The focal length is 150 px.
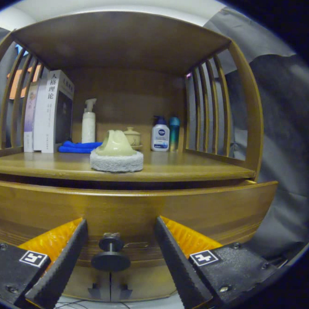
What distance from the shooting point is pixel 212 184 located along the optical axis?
0.727 ft

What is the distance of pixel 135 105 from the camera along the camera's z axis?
51.7cm

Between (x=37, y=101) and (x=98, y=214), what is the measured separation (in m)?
0.385

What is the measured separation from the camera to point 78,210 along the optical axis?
0.119 meters

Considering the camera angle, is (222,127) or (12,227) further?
(222,127)

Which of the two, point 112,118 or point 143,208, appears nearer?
point 143,208

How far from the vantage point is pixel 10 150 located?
23.6 centimetres

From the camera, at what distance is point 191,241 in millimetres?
95

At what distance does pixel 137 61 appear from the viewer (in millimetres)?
437

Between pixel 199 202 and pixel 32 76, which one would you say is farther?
pixel 32 76

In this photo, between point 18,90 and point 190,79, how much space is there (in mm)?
583

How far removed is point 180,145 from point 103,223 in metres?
0.485

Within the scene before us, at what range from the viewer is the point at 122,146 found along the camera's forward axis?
7.26 inches

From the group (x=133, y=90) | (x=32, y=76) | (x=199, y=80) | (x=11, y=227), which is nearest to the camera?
(x=11, y=227)

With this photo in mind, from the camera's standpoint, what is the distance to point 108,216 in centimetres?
12.8

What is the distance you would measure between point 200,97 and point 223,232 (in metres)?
0.449

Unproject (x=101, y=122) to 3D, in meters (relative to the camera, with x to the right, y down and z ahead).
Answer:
(-0.180, -0.132, 0.494)

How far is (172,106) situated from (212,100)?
0.196 metres

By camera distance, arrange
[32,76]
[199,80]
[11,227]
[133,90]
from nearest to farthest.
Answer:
1. [11,227]
2. [32,76]
3. [199,80]
4. [133,90]

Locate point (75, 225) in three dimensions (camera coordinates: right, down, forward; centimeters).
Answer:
(-6.9, 7.5, 10.8)

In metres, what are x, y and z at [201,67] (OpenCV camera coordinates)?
(0.179, -0.329, 0.398)

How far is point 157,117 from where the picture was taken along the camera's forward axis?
52.6 cm

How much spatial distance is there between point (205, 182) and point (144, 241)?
13.0 cm
